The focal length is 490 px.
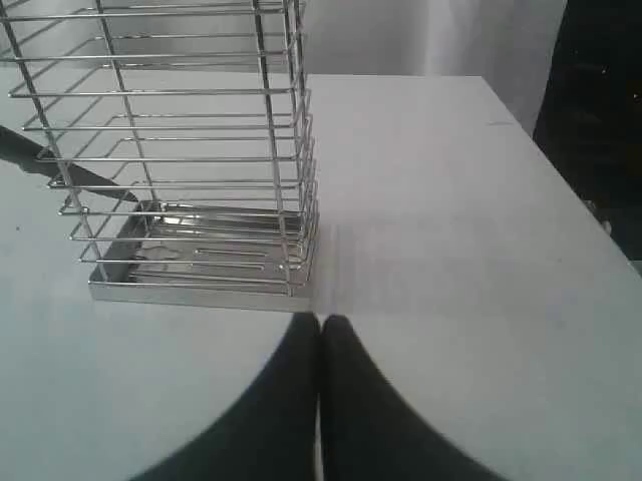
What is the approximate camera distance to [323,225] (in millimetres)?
409

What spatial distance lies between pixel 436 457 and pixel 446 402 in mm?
227

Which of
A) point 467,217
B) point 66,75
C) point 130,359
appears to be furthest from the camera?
point 66,75

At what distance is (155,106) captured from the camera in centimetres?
60.2

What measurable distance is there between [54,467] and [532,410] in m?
0.25

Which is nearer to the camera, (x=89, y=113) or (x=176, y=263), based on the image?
(x=176, y=263)

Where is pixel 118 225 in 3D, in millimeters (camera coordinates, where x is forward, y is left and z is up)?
(402, 162, -5)

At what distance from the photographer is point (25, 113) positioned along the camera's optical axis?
1.966ft

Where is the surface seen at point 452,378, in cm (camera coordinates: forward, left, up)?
(28.4, -7.6, -9.1)

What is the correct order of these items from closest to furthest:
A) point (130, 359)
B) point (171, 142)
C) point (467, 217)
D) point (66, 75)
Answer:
point (130, 359) → point (467, 217) → point (171, 142) → point (66, 75)

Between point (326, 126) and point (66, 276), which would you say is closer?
point (66, 276)

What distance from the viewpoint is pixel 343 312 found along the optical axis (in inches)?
12.86

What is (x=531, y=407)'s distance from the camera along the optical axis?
27.1 cm

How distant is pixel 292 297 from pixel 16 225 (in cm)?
24.2

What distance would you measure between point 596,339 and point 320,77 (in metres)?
0.50

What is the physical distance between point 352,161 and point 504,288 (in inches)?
8.19

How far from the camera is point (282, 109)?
0.61 metres

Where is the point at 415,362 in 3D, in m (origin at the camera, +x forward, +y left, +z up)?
(0.293, -0.057, -0.084)

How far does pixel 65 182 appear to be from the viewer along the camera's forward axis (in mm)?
308

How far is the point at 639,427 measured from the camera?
0.26 meters

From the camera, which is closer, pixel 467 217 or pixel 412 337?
pixel 412 337

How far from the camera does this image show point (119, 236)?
1.243 feet

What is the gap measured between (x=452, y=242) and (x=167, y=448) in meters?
0.25
